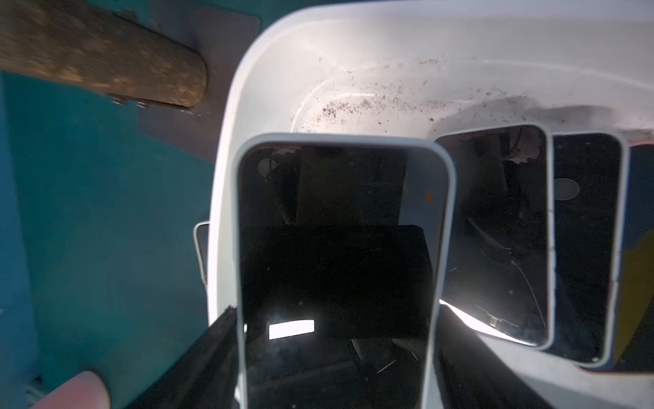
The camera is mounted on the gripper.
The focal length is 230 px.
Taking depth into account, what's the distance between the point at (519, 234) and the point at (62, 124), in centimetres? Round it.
About 56 centimetres, straight-line.
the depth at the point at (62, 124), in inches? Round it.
Estimated at 13 inches.
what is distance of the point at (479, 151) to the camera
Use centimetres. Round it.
Depth: 17 centimetres.
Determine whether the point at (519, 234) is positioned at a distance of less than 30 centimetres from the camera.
Yes
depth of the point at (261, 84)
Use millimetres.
The depth is 161 millimetres.
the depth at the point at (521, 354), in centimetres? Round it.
It's roughly 19 centimetres from the lens.
